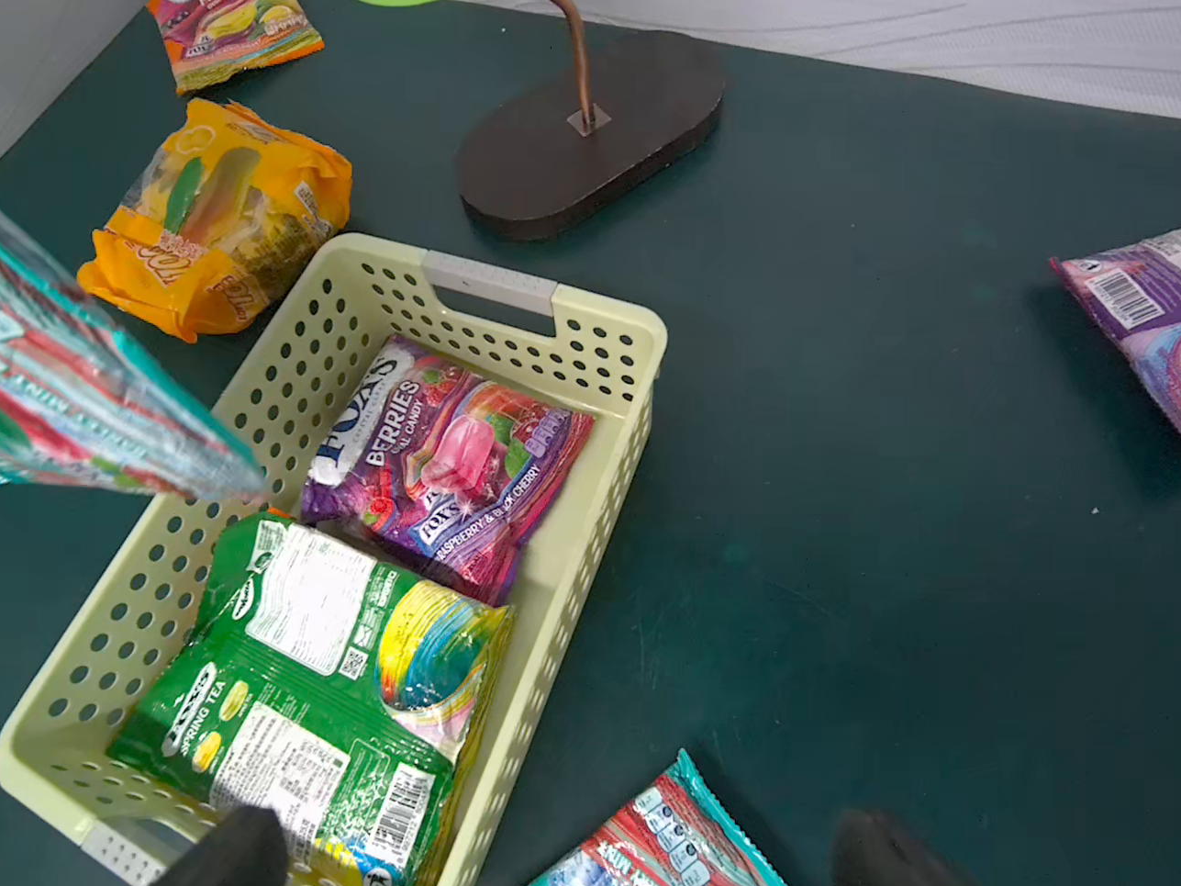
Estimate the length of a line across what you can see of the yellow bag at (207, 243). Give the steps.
Real size ≈ 17.1 cm
Edges: (150, 322), (290, 132)
Size in the image = sqrt((290 - 150)^2 + (322 - 132)^2) = 236 px
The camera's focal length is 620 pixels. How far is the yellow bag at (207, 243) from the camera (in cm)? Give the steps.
Depth = focal length * real size / size in the image = 620 * 17.1 / 236 = 44.9 cm
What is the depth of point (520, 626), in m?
0.337
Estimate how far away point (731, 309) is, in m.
0.410
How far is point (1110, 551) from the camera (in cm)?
31.6
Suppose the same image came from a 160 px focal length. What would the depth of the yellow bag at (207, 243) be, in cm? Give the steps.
Depth = focal length * real size / size in the image = 160 * 17.1 / 236 = 11.6 cm
